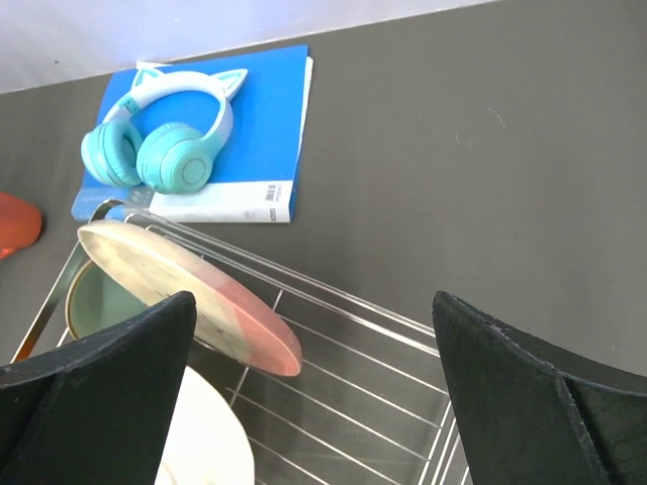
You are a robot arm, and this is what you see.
Left or right of the gripper: the blue book? Answer in a sentence.
Relative to the gripper, the blue book is on the left.
how far ahead along the gripper direction is the blue book
(Unit: mm) Answer in a sentence.
Looking down the gripper's axis, the fingertips are behind the blue book by 284 millimetres.
